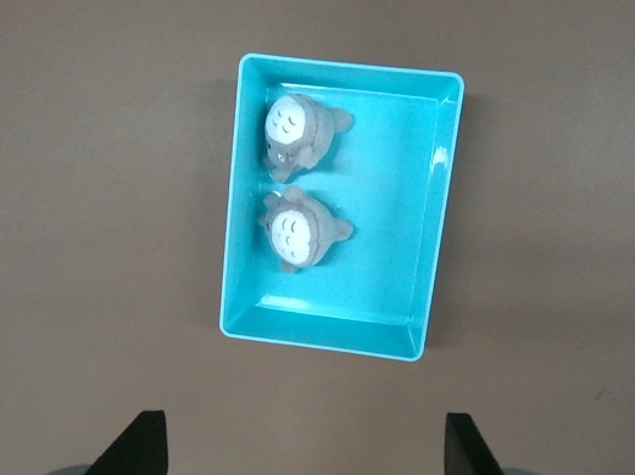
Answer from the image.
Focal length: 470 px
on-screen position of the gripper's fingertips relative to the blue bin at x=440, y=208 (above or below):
below
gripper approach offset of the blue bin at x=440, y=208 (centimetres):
36.5
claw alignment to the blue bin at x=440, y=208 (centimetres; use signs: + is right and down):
[+12.5, -8.9]
